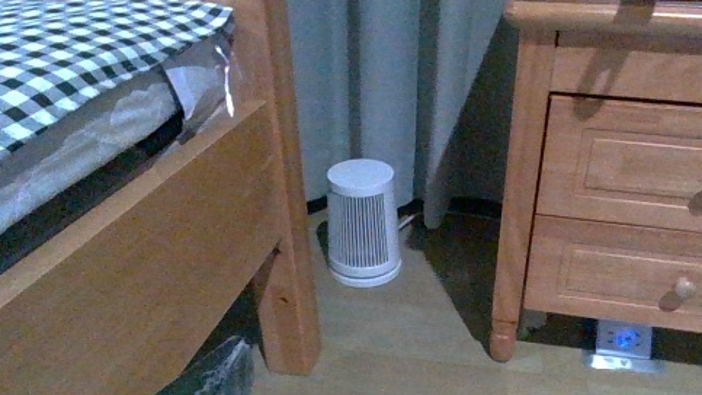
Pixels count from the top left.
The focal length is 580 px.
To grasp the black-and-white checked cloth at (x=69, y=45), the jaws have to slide left.
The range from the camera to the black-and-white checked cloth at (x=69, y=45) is 36.9cm.
